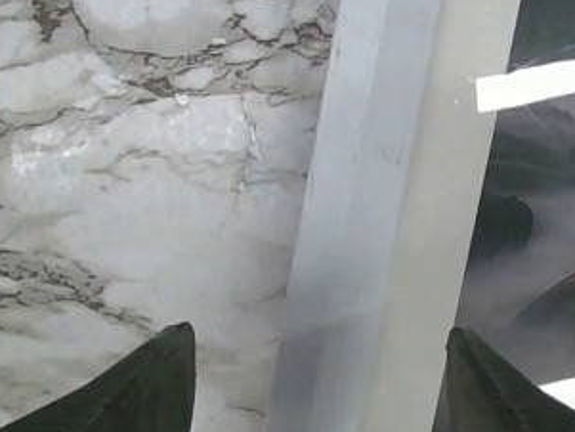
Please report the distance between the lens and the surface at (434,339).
20.1 centimeters
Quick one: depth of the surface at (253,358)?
20.7 centimeters
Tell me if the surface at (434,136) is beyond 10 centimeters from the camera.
Yes
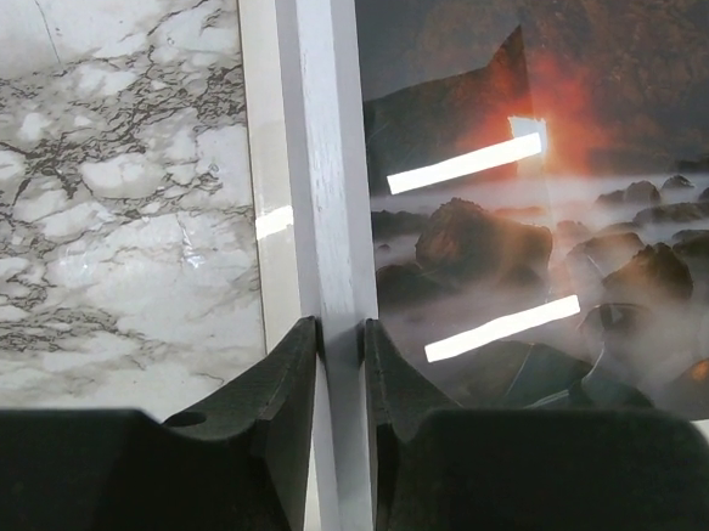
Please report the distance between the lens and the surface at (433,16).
25.2 centimeters
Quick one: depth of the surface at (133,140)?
24.3 centimeters
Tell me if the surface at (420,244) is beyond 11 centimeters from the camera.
Yes
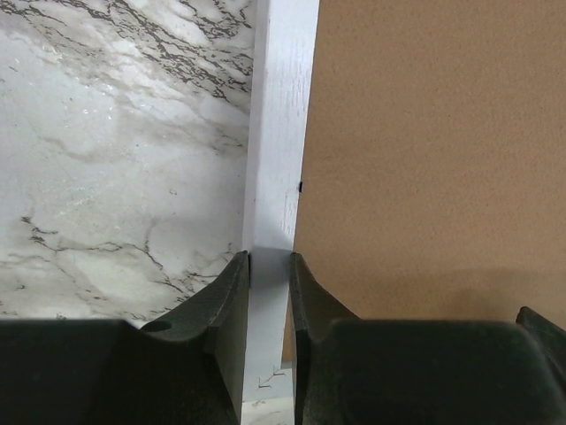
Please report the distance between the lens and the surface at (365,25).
14.1 centimeters
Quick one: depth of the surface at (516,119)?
16.7 centimeters
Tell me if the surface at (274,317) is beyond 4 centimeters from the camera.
Yes
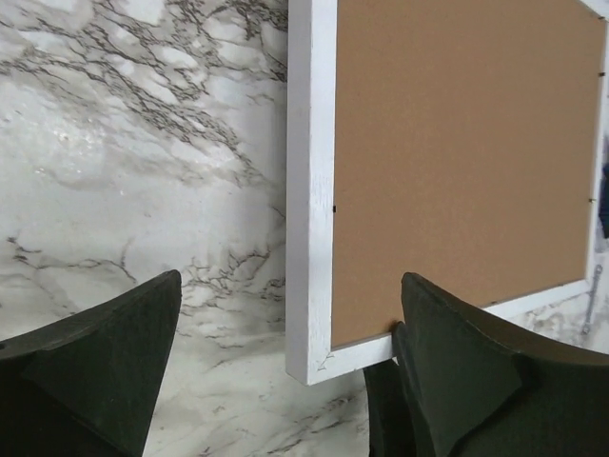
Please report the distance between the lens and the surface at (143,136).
21.4 centimeters
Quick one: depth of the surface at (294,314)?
22.7 centimeters
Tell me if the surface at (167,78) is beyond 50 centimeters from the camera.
No
